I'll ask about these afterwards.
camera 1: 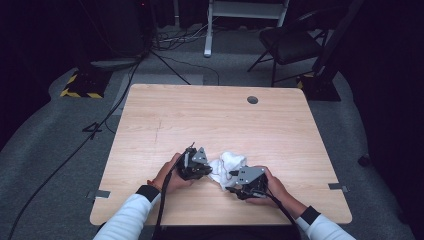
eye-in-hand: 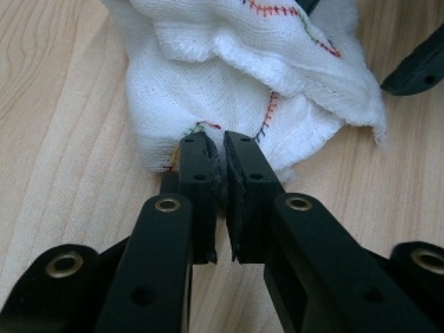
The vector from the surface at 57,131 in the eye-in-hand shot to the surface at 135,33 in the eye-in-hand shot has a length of 5.8 cm.
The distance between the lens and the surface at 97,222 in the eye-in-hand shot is 11.3 cm.
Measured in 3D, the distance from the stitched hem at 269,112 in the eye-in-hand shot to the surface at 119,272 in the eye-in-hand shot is 7.3 cm.
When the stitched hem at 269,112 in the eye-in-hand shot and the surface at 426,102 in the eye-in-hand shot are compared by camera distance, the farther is the surface at 426,102 in the eye-in-hand shot.
